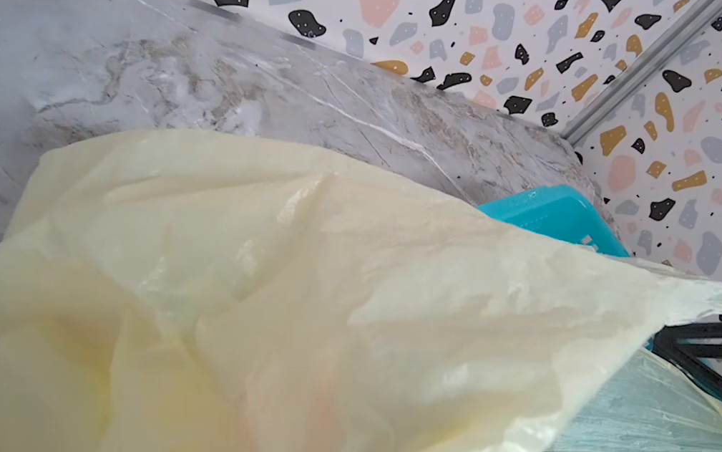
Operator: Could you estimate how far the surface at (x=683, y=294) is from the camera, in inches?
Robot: 5.3 in, roughly.
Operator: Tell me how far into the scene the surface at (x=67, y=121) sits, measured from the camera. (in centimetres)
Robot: 33.9 cm from the camera.
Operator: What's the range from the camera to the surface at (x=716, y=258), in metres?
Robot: Roughly 0.716 m from the viewpoint.
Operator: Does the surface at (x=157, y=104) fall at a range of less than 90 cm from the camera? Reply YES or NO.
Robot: YES
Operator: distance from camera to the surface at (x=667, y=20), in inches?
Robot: Somewhere near 29.8 in.
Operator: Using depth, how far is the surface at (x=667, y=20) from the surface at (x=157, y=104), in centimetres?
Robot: The distance is about 77.9 cm.
